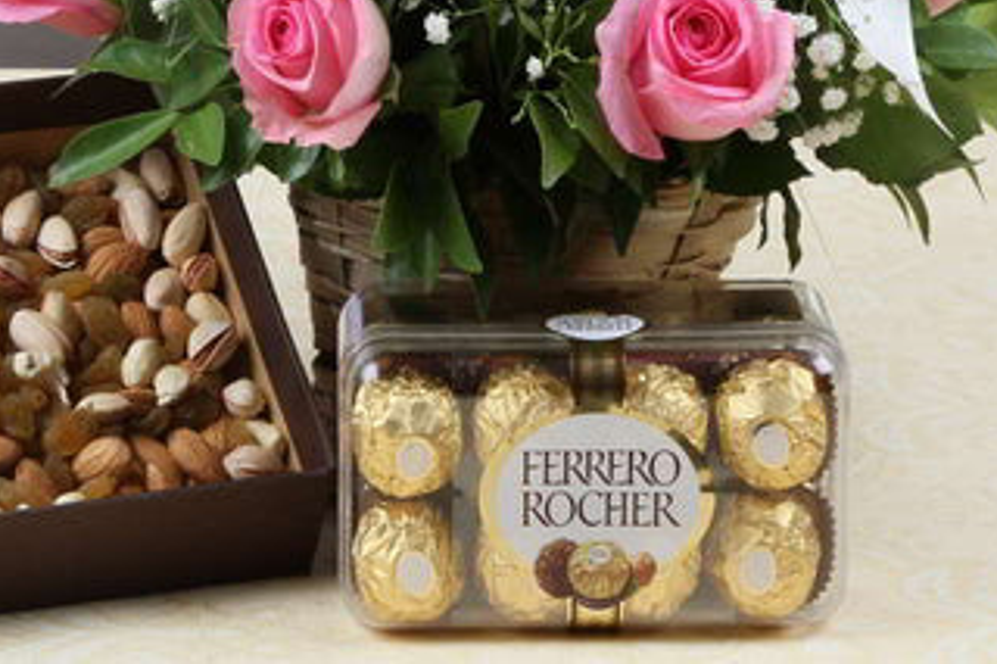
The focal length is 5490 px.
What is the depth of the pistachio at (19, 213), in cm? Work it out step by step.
Opposite edges: (24, 190), (24, 245)
True span ≈ 1.9 cm
Apparent span = 245 − 190 = 55 px
Depth = focal length × true span / apparent span = 5490 × 1.9 / 55 = 189.7 cm
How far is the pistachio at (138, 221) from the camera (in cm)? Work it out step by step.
Opposite edges: (131, 185), (147, 250)
True span ≈ 2.3 cm
Apparent span = √((147 − 131)² + (250 − 185)²) = 67 px
Depth = focal length × true span / apparent span = 5490 × 2.3 / 67 = 188.5 cm
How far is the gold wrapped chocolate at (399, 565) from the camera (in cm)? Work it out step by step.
Opposite edges: (405, 501), (405, 628)
True span ≈ 4.0 cm
Apparent span = 628 − 501 = 127 px
Depth = focal length × true span / apparent span = 5490 × 4.0 / 127 = 172.9 cm
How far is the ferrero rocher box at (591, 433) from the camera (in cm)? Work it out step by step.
Opposite edges: (338, 456), (840, 456)
True span ≈ 15.7 cm
Apparent span = 840 − 338 = 502 px
Depth = focal length × true span / apparent span = 5490 × 15.7 / 502 = 171.7 cm
